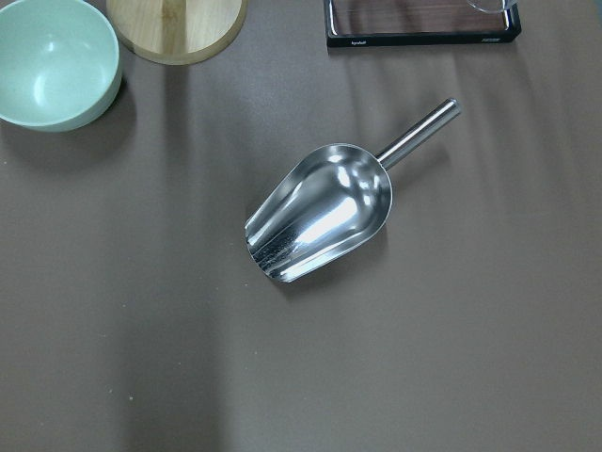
Prompt: Check whether the distance from the camera to the spot at column 341, row 129 is below 100 cm. Reply YES or NO.
Response: YES.

Prompt: Point to the metal scoop.
Response: column 320, row 212

